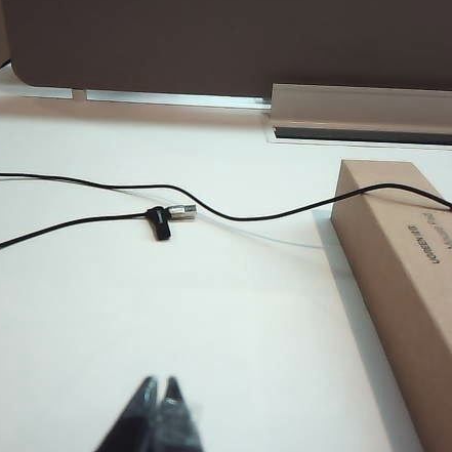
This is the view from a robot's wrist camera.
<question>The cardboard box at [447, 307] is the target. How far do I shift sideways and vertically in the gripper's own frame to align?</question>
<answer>Right: 0.141 m; down: 0.095 m</answer>
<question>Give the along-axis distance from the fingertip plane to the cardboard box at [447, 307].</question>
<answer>Around 0.137 m</answer>
